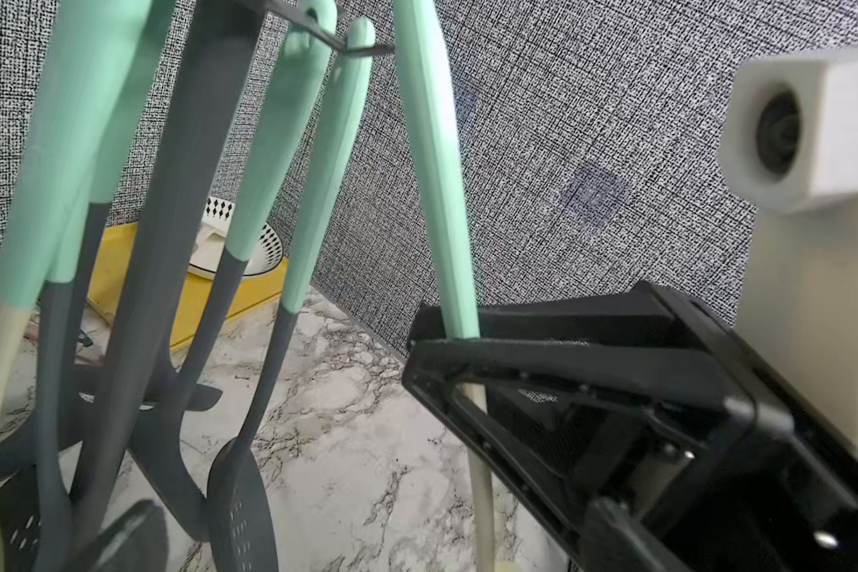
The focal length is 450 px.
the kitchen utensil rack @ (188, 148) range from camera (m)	0.14
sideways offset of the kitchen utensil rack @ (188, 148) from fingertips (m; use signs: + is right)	-0.06
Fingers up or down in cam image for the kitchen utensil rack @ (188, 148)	up
